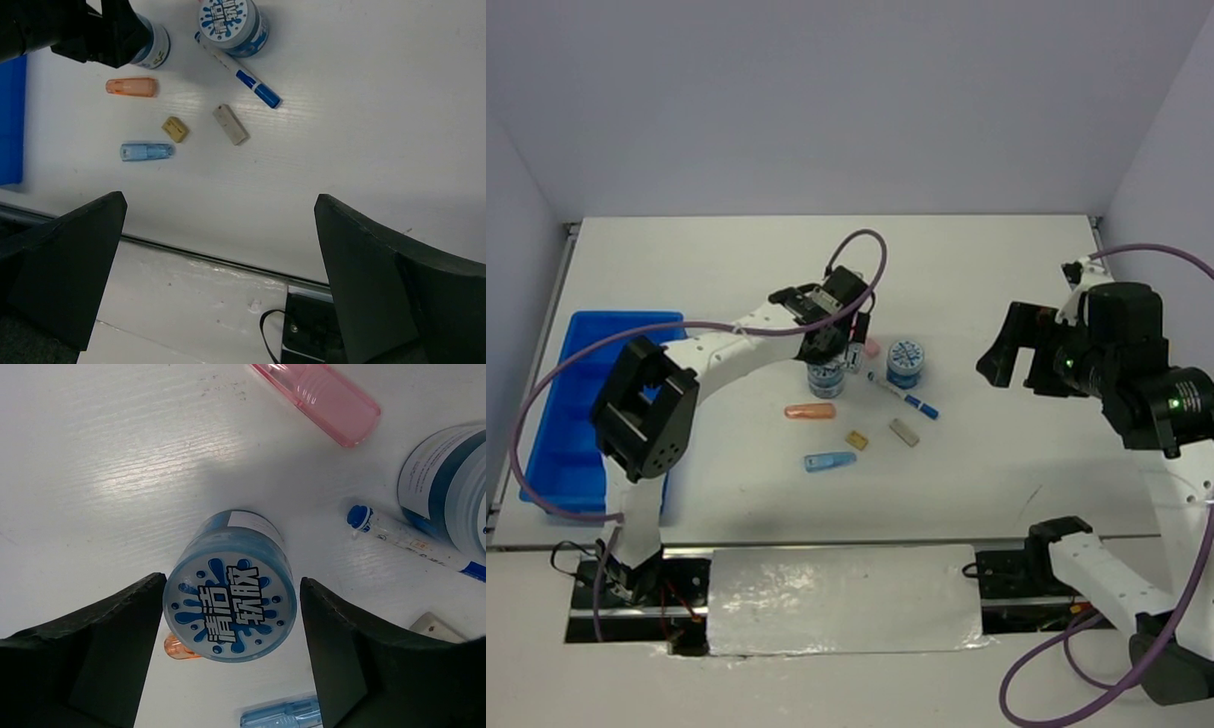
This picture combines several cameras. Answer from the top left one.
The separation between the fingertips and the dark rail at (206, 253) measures 13.2 in.
